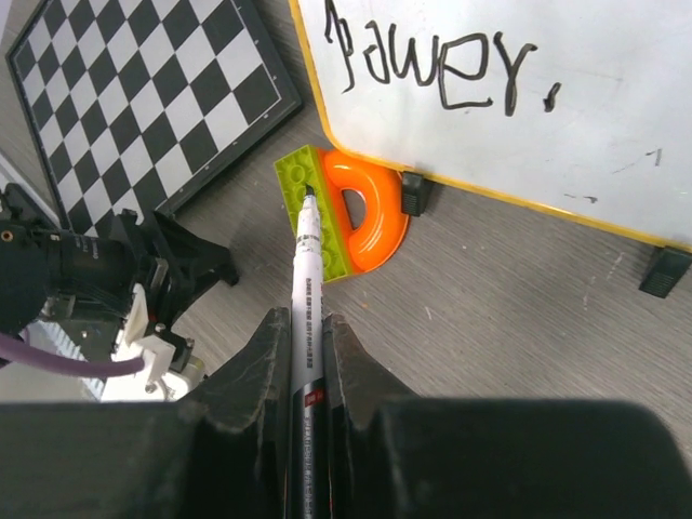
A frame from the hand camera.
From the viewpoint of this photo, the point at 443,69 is 9.1 in away.
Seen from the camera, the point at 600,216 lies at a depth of 9.9 in.
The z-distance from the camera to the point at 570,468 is 1.3 in.
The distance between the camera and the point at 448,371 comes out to 12.6 in.
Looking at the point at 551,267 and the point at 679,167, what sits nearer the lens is the point at 679,167.
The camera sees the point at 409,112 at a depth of 10.4 in.
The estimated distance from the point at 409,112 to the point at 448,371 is 6.7 in.
